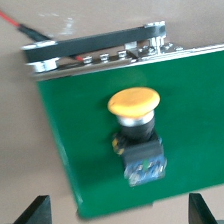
The three-part move needed to put the fingertips on the yellow-capped button at pixel (135, 133) is 1.0cm to the right, 4.1cm up and 3.4cm forward.
